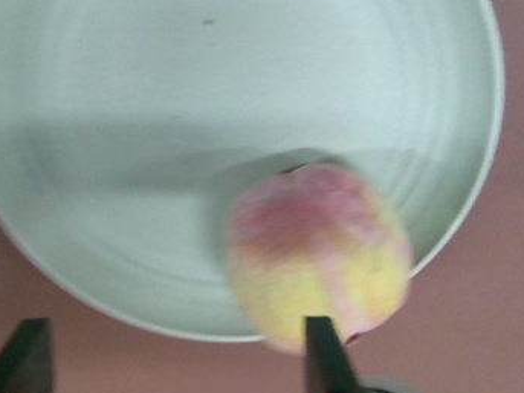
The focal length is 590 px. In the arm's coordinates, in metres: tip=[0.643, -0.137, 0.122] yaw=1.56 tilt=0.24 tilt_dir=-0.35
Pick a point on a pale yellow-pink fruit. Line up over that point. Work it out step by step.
Pale yellow-pink fruit: pixel (320, 251)
Where the gripper would land: (211, 166)
Error right in the image: about 0.045 m
Error up in the image: about -0.007 m
Image right, in the arm's axes = (cos(yaw), sin(yaw)) = (cos(1.56), sin(1.56)) = (0.011, 1.000)
Image up, in the arm's axes = (-sin(yaw), cos(yaw)) = (-1.000, 0.011)
Move = error right * image right + error up * image up = 0.045 * (0.011, 1.000) + (-0.007) * (-1.000, 0.011) = (0.007, 0.045) m
Target = tip + move = (0.643, -0.137) + (0.007, 0.045) = (0.650, -0.092) m
Length of the move = sqrt(0.007^2 + 0.045^2) = 0.046 m
Lined up already (within 0.02 m)? 0.046 >= 0.02, so no
